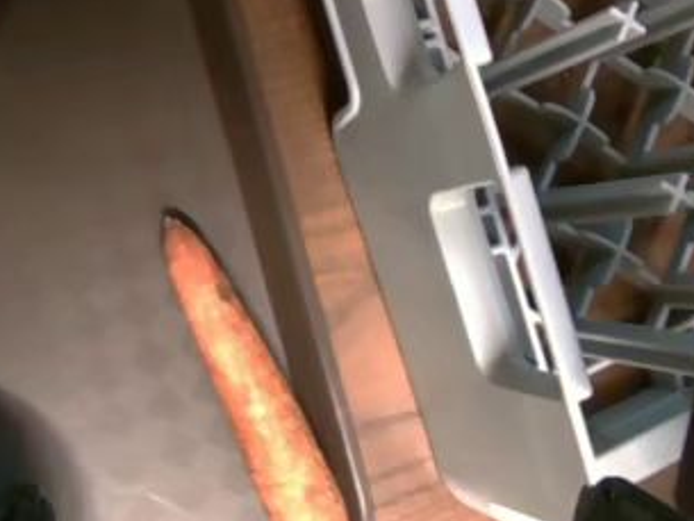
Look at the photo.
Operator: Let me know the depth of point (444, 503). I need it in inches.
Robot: 11.9 in
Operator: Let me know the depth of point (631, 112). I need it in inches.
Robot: 12.6 in
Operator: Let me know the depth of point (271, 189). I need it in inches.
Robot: 10.5 in
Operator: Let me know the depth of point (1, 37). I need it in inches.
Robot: 9.6 in
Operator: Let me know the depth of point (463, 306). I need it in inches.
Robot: 9.4 in
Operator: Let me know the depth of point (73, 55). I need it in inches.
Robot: 10.0 in
